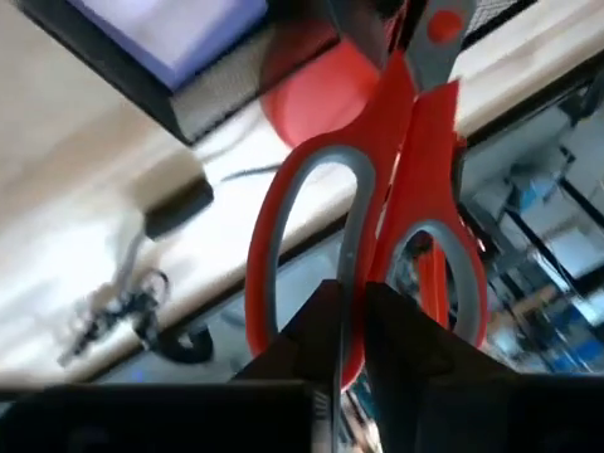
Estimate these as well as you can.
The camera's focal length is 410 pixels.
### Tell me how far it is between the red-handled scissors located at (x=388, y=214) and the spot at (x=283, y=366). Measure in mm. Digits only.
67

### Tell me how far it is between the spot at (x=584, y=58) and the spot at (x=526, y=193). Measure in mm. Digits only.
3162

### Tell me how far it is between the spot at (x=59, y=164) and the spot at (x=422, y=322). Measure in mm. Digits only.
260

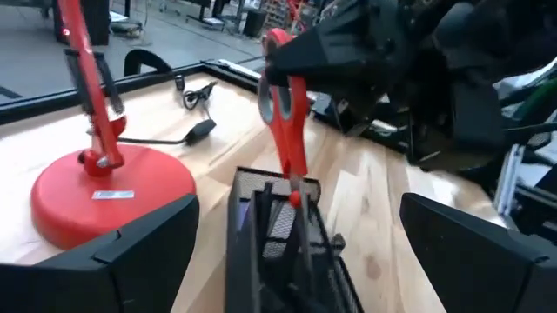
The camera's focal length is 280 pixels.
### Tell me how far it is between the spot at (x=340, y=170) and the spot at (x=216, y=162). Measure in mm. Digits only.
224

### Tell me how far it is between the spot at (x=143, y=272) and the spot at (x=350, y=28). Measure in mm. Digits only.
163

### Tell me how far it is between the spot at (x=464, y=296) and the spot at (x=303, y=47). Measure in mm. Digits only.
141

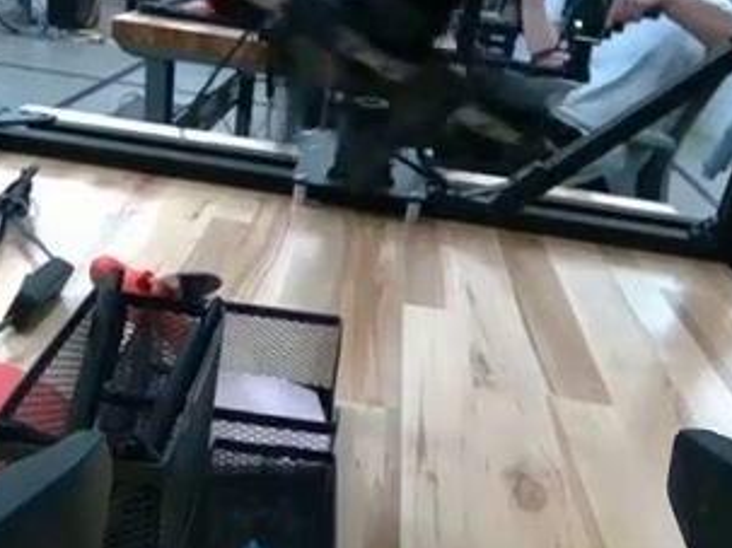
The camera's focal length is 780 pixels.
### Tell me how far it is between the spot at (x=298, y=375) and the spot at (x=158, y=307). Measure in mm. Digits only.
144

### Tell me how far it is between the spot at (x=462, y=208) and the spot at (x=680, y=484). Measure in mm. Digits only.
675

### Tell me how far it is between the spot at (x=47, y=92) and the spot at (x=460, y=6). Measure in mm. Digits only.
3706

